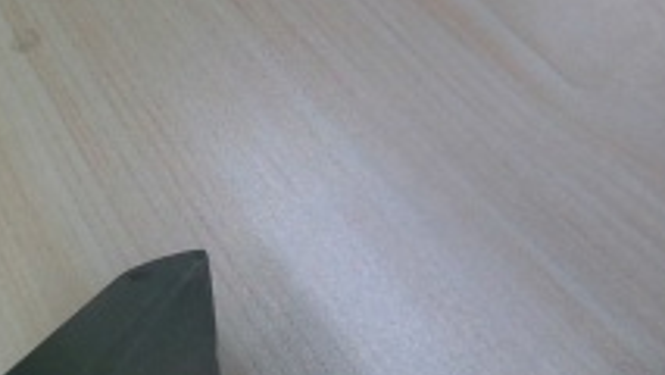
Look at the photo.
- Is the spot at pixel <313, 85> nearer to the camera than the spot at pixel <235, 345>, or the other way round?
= spot at pixel <235, 345>
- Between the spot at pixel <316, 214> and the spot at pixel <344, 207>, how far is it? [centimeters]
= 0.5
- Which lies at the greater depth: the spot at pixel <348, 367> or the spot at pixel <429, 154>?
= spot at pixel <429, 154>
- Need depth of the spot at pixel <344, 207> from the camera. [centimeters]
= 11.9
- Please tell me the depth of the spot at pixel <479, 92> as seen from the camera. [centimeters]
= 13.0
